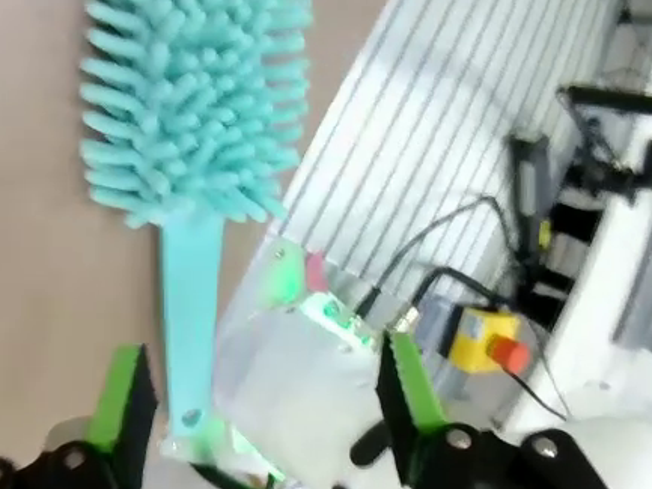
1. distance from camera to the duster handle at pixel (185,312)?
about 29.9 centimeters
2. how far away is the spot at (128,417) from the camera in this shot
about 10.8 centimeters
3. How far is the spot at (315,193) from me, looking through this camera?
about 50.6 centimeters
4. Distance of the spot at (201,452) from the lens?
about 48.9 centimeters
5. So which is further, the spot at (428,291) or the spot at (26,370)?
the spot at (428,291)
